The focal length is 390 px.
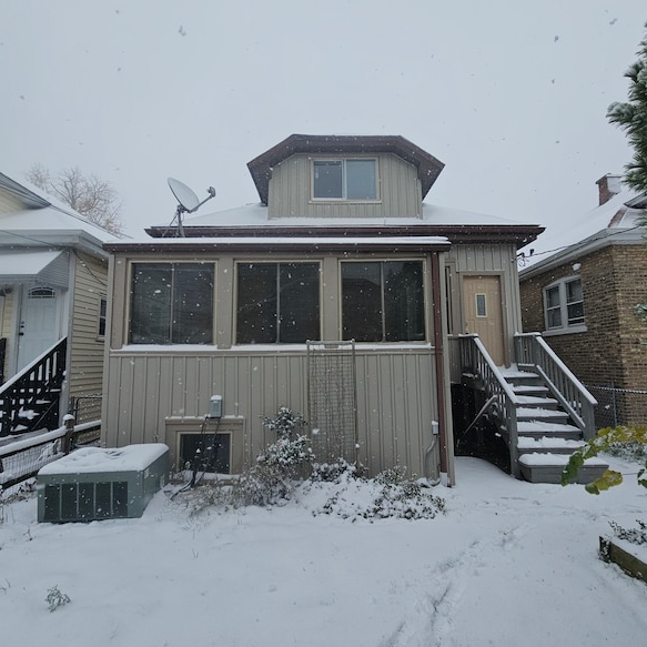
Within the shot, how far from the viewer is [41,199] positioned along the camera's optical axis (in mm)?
9563

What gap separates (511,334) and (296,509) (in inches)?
242

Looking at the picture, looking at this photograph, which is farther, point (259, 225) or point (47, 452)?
point (259, 225)

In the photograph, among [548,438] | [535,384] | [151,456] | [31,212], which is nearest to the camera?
[151,456]

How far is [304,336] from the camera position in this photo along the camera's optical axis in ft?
20.1

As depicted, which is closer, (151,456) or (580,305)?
(151,456)

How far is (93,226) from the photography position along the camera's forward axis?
33.2 ft

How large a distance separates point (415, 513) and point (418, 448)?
4.26 feet

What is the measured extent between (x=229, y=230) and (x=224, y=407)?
4423 millimetres

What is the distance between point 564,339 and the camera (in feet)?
33.1

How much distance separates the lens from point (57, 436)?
21.9 feet

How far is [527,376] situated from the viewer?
7719 millimetres

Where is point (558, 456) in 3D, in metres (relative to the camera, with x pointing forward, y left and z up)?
(6.01, -3.60, -2.03)

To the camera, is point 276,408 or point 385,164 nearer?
point 276,408

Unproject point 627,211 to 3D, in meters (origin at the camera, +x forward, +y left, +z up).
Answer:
(8.69, -6.87, 2.53)

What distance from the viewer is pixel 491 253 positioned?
8798 millimetres

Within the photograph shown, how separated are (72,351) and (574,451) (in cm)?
931

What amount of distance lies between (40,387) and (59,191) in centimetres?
2064

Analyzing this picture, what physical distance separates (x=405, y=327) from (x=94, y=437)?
7126 mm

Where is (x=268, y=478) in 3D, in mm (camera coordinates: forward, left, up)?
(5213, 720, -2020)

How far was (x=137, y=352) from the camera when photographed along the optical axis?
19.5 ft

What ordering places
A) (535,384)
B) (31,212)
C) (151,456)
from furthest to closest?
(31,212), (535,384), (151,456)

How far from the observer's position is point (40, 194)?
9.76 m
